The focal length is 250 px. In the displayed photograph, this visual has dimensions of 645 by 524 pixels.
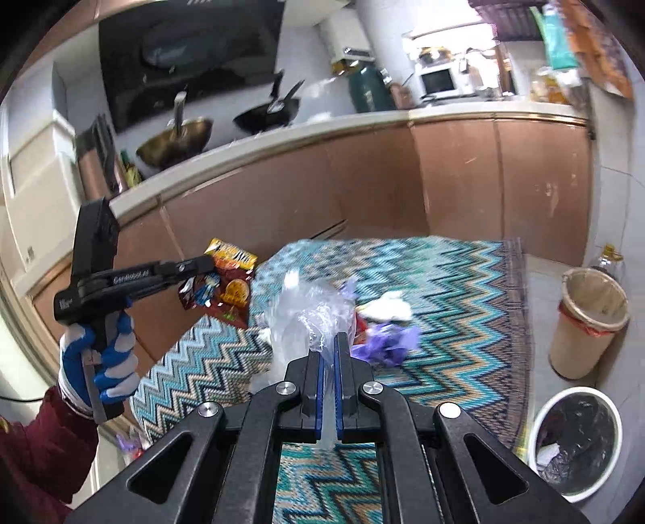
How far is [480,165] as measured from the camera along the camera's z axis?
0.91 meters

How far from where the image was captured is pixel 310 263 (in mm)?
580

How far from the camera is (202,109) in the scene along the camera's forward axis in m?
0.93

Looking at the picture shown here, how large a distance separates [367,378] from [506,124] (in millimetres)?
1165

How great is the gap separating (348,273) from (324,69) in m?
1.59

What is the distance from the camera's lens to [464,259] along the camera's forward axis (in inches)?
16.44

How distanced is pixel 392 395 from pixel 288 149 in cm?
79.4

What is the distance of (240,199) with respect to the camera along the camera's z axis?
669mm

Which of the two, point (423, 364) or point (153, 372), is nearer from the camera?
point (423, 364)

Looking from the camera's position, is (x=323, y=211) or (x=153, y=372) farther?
(x=323, y=211)

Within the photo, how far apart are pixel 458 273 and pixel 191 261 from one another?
401 millimetres

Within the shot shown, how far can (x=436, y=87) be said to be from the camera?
1.20 metres

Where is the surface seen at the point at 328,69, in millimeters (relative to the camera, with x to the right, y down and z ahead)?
(-1, -1410, 1277)

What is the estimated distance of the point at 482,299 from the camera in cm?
32.0

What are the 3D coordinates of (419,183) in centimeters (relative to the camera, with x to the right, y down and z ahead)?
(49.0, -48.8, 121.0)

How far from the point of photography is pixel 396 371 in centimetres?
27.3

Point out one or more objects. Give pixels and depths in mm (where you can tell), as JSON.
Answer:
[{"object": "clear plastic bag", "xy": [306, 319]}, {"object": "white tissue", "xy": [387, 308], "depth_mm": 351}, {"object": "red band", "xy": [593, 331]}, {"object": "black liner", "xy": [577, 439]}]

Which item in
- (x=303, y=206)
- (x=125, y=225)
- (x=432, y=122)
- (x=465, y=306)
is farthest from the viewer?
(x=432, y=122)
